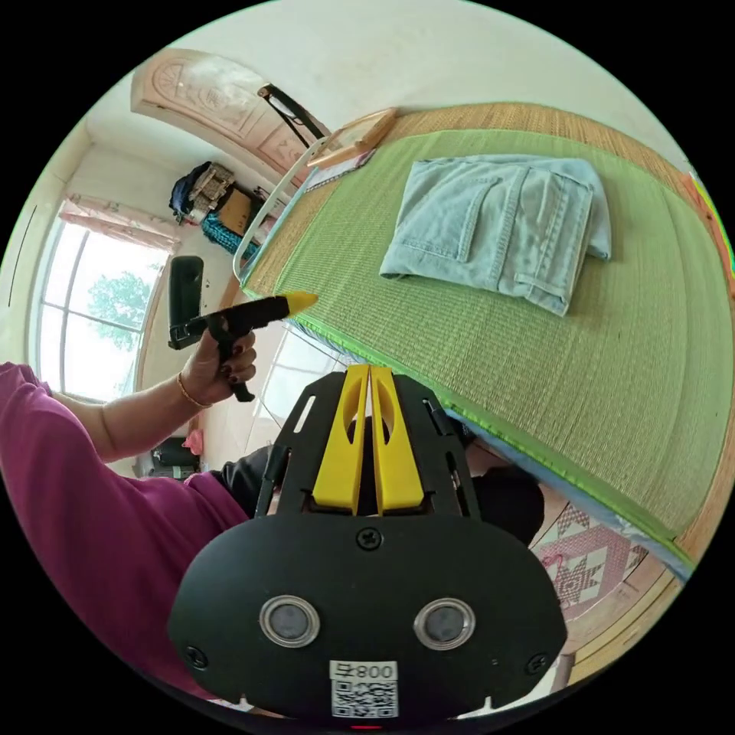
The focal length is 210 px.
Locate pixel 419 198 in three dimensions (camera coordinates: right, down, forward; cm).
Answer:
(11.7, -41.7, 41.0)

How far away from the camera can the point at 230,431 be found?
2226 mm

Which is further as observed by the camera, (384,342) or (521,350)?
(384,342)

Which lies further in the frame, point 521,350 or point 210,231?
point 210,231

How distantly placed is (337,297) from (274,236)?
2.259 feet

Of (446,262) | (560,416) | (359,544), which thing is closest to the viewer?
(359,544)

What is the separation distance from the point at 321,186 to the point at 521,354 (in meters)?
1.06

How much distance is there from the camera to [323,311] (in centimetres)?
55.4

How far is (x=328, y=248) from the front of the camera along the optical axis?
612mm

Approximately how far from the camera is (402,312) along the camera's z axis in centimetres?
42.1

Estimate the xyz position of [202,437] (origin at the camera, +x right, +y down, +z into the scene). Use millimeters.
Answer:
(-2808, 1087, 2823)

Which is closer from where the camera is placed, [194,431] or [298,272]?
[298,272]

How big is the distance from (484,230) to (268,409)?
194.4cm

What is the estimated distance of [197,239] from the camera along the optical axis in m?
2.03

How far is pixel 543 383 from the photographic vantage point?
0.851ft

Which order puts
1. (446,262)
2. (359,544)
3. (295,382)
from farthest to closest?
1. (295,382)
2. (446,262)
3. (359,544)

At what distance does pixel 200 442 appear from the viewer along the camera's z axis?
2.78 metres

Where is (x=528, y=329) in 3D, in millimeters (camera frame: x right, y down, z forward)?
(252, -68, 285)

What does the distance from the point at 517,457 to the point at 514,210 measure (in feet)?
1.32

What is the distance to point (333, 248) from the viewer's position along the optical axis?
0.60 m

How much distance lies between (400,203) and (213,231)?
2.66 m

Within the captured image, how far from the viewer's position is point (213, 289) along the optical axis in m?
2.60

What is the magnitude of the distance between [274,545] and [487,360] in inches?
13.84
